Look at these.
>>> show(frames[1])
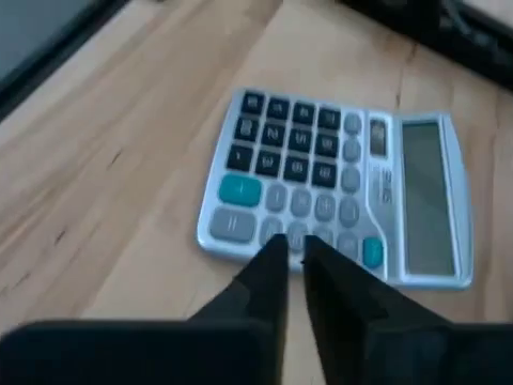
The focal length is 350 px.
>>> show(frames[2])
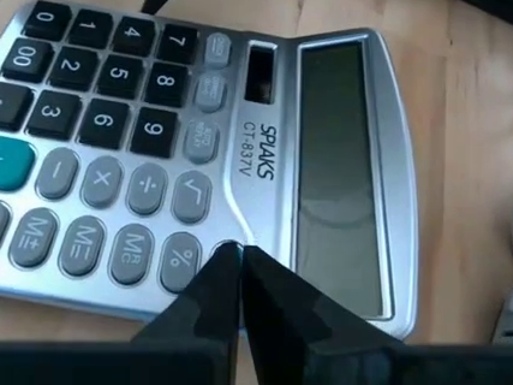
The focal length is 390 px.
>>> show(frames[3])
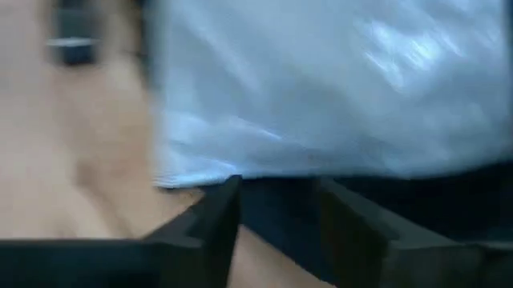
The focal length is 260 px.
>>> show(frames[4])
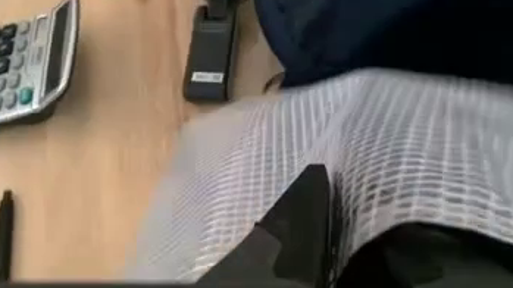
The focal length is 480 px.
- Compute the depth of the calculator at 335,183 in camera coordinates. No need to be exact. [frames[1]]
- 8 inches
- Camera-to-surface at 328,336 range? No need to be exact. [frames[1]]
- 3 inches
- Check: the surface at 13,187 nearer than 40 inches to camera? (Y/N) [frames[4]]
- Y
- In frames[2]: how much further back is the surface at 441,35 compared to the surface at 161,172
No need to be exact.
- 5 inches
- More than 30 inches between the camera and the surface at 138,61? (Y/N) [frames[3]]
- N
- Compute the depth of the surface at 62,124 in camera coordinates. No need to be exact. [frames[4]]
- 17 inches
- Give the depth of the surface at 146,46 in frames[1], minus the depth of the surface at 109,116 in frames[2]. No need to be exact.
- 5 inches
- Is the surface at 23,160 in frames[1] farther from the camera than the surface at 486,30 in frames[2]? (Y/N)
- N
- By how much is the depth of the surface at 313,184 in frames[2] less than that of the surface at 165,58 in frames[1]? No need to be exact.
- 4 inches
